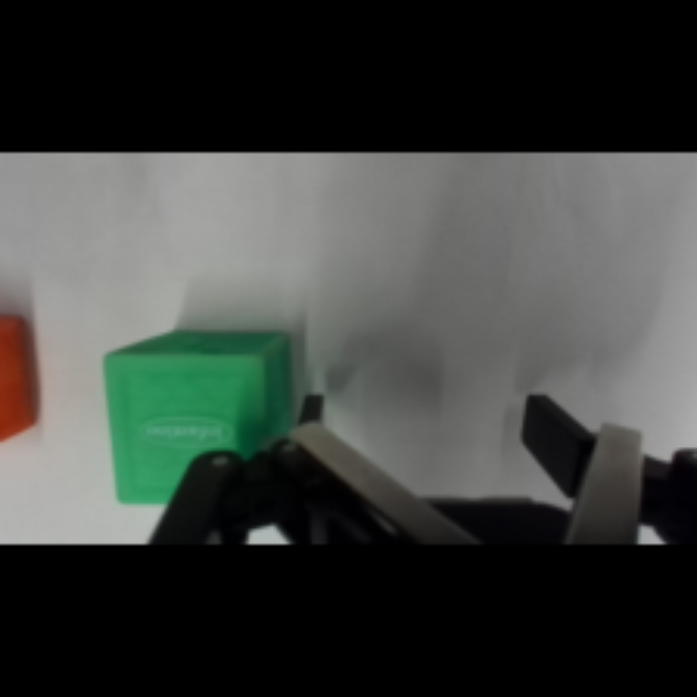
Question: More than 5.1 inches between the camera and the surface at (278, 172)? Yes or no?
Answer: yes

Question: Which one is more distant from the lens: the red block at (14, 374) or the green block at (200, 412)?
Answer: the red block

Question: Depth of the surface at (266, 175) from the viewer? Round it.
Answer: 6 inches

